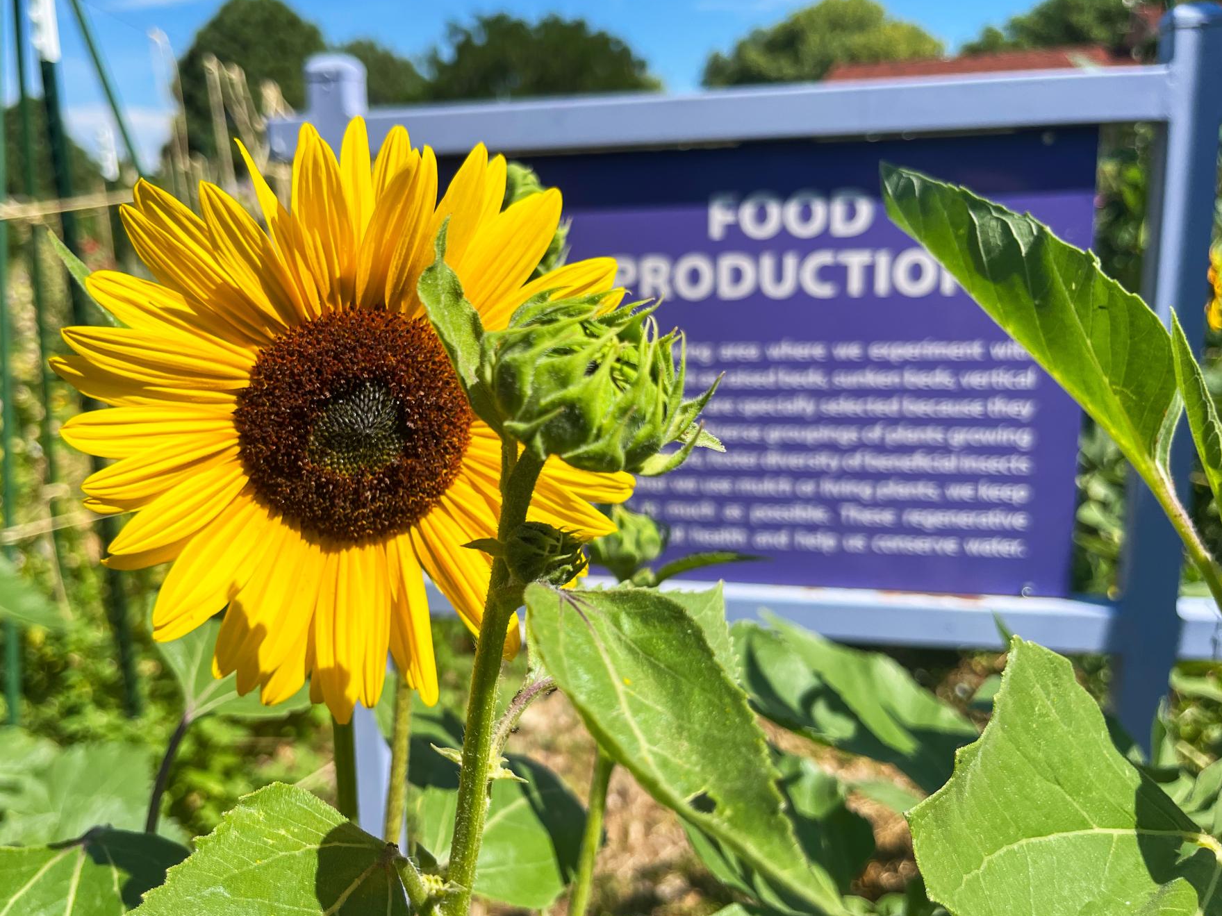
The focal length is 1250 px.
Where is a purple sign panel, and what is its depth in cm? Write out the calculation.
Pixel: (848, 359)
Edges: (669, 151), (1044, 592)
Span in pixels = √((1044 − 669)² + (592 − 151)²) = 579 px
Actual span ≈ 73.6 cm
Depth = focal length × actual span ÷ span in pixels = 1250 × 73.6 ÷ 579 = 158.9 cm
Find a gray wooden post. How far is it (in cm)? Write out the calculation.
Pixel: (1186, 298)
Edges: (1136, 737), (1202, 3)
Span in pixels = √((1202 − 1136)² + (737 − 3)²) = 737 px
Actual span ≈ 83.7 cm
Depth = focal length × actual span ÷ span in pixels = 1250 × 83.7 ÷ 737 = 142.0 cm
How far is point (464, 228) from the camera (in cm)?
72.3
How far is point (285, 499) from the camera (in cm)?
77.2
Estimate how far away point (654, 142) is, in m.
1.551
